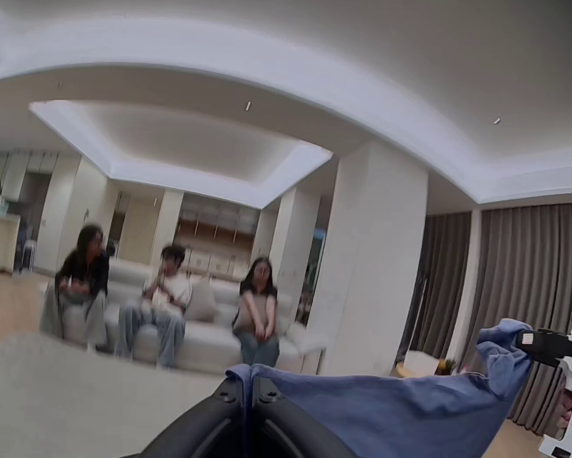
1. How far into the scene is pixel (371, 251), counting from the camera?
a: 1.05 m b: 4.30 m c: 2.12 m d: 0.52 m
c
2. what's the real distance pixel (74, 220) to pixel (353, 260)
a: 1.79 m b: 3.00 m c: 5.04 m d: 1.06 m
c
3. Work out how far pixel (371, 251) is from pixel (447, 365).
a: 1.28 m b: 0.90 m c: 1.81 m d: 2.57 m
a
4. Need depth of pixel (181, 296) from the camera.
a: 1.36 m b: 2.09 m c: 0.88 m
b
